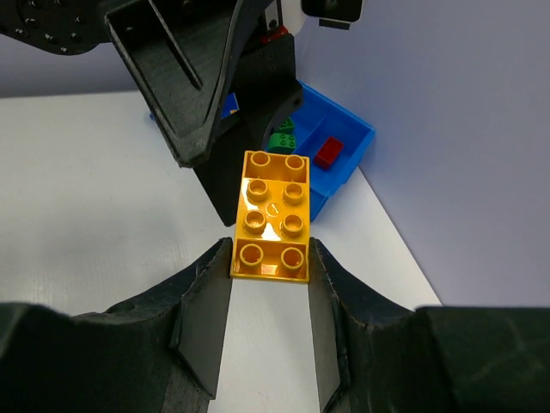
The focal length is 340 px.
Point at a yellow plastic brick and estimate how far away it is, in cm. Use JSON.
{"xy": [271, 231], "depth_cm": 14.0}
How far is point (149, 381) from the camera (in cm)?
6.1
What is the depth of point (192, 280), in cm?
9.6
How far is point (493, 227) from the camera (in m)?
0.429
